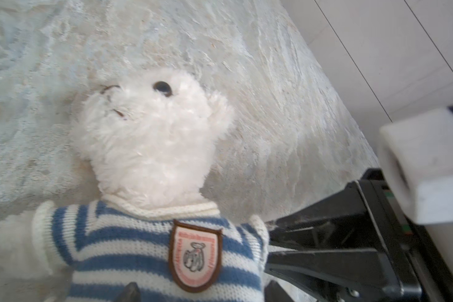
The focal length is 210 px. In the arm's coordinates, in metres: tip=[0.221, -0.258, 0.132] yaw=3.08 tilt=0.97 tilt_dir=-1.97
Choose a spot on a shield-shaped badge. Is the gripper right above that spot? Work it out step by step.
Shield-shaped badge: pixel (194, 255)
Going straight down, the gripper lands at: (181, 290)
Gap right in the image ~ 0.007 m
Gap up in the image ~ 0.016 m
Image right, in the arm's axes = (cos(yaw), sin(yaw)) = (cos(3.08), sin(3.08)) = (-0.998, 0.062)
Image up, in the arm's axes = (-sin(yaw), cos(yaw)) = (-0.062, -0.998)
Move = gap right * image right + gap up * image up = 0.007 * (-0.998, 0.062) + 0.016 * (-0.062, -0.998) = (-0.008, -0.016) m
Target = tip + move = (0.221, -0.258) + (-0.008, -0.016) = (0.213, -0.274) m
Length of the move = sqrt((-0.008)**2 + (-0.016)**2) = 0.018 m
Lined up (within 0.02 m)? 0.018 < 0.02, so yes
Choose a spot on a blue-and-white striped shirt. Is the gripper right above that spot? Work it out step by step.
Blue-and-white striped shirt: pixel (124, 255)
Going straight down, the gripper lands at: (181, 290)
Gap right in the image ~ -0.030 m
Gap up in the image ~ 0.017 m
Image right, in the arm's axes = (cos(yaw), sin(yaw)) = (cos(3.08), sin(3.08)) = (-0.998, 0.062)
Image up, in the arm's axes = (-sin(yaw), cos(yaw)) = (-0.062, -0.998)
Move = gap right * image right + gap up * image up = -0.030 * (-0.998, 0.062) + 0.017 * (-0.062, -0.998) = (0.029, -0.019) m
Target = tip + move = (0.221, -0.258) + (0.029, -0.019) = (0.250, -0.277) m
Length of the move = sqrt(0.029**2 + (-0.019)**2) = 0.035 m
Lined up (within 0.02 m)? 0.035 >= 0.02, so no
